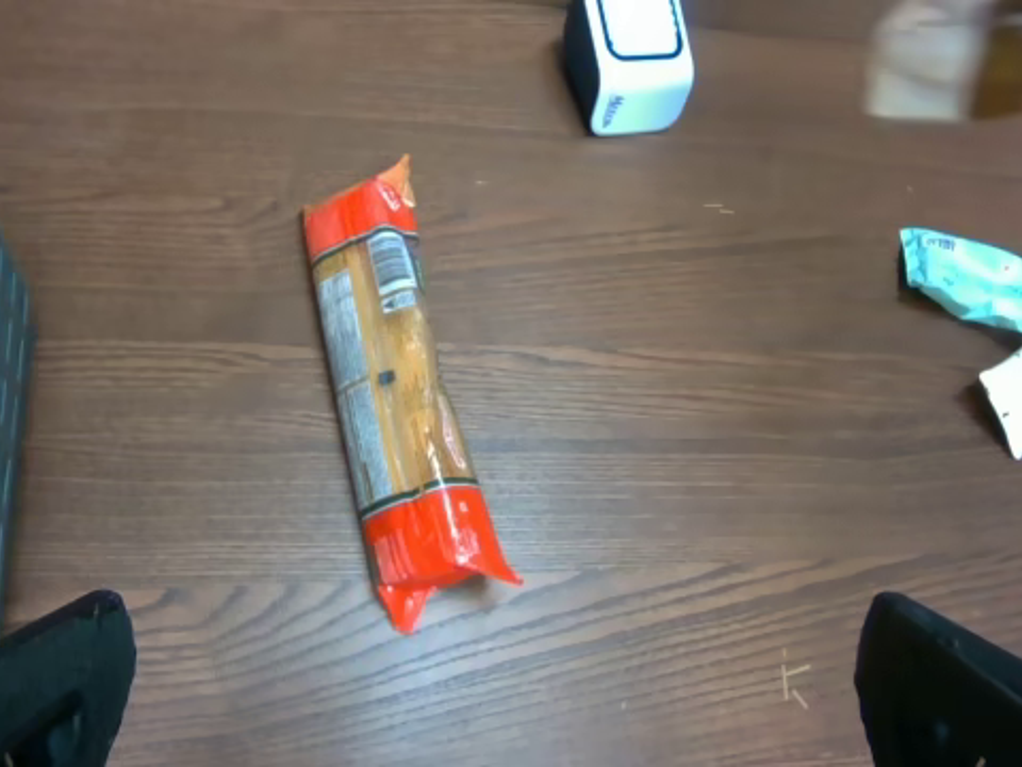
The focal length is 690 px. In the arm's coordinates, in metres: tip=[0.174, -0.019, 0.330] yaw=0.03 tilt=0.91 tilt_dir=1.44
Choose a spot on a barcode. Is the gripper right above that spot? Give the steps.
Barcode: pixel (388, 252)
Where the gripper would land: (364, 687)
Offset right in the picture ~ -0.007 m (measured parallel to the ground, though from here the point appears right of the landing spot)
Offset up in the picture ~ 0.261 m
Picture right, in the arm's axes = (cos(yaw), sin(yaw)) = (cos(0.03), sin(0.03)) = (1.000, 0.030)
Picture up, in the arm's axes = (-sin(yaw), cos(yaw)) = (-0.030, 1.000)
Move = offset right * picture right + offset up * picture up = -0.007 * (1.000, 0.030) + 0.261 * (-0.030, 1.000) = (-0.015, 0.261) m
New position = tip + move = (0.174, -0.019) + (-0.015, 0.261) = (0.159, 0.242) m
Distance to move = sqrt((-0.015)**2 + 0.261**2) = 0.261 m
Lined up (within 0.02 m)? 0.261 >= 0.02, so no
